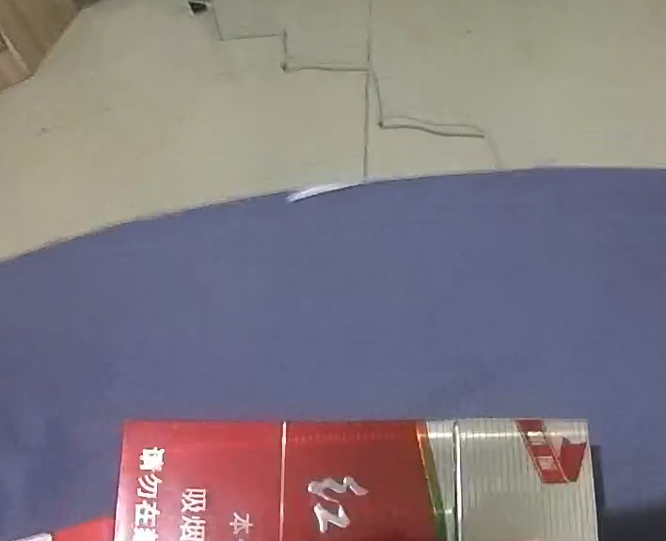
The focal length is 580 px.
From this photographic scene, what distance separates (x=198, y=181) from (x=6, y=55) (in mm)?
984

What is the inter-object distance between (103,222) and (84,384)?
88.9 cm

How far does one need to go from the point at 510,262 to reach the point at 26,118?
1558 millimetres

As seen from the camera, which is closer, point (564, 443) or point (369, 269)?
point (564, 443)

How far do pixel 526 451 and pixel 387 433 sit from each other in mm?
26

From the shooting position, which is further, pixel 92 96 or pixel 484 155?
pixel 92 96

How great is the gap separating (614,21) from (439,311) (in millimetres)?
1184

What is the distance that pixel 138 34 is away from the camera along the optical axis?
1.499 meters

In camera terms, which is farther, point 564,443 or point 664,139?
point 664,139

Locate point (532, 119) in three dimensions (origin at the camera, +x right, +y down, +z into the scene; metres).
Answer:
(0.352, -0.285, 0.991)

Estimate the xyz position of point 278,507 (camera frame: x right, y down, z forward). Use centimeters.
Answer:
(-1.0, 4.1, 9.5)

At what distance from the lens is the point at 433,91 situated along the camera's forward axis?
42.59 inches

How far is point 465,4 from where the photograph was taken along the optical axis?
4.019 ft

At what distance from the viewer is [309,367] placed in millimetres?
249

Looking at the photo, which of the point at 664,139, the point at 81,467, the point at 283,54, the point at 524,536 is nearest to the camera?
the point at 524,536

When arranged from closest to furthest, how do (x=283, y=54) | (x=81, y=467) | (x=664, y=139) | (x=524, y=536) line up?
(x=524, y=536), (x=81, y=467), (x=664, y=139), (x=283, y=54)

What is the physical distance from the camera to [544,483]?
93 mm

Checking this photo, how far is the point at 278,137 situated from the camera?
110.0 centimetres

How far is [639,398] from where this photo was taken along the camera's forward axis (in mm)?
195

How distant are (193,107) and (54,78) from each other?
2.025 feet

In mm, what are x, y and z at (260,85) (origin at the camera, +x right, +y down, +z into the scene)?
(-154, -404, 1210)

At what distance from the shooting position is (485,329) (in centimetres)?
23.4

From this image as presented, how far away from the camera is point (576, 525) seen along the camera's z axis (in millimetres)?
89
